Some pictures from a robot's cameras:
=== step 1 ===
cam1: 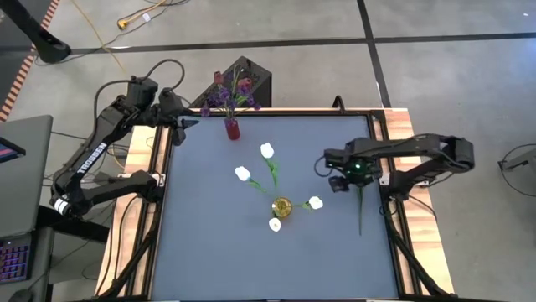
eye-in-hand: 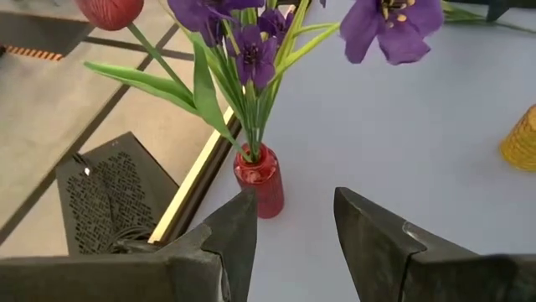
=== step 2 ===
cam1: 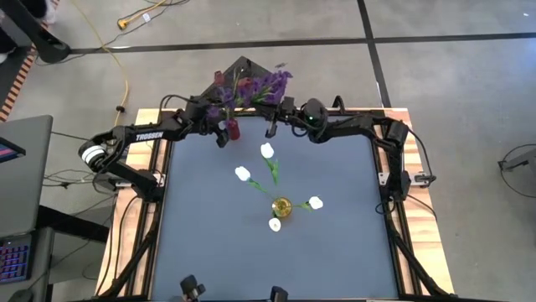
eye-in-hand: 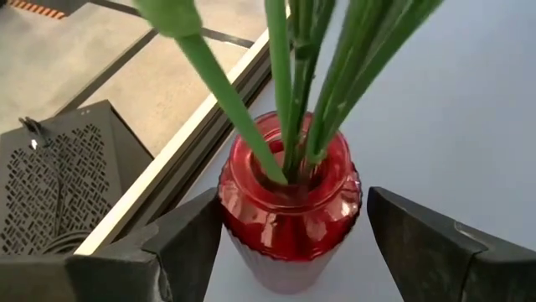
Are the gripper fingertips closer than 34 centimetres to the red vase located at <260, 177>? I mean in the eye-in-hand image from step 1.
Yes
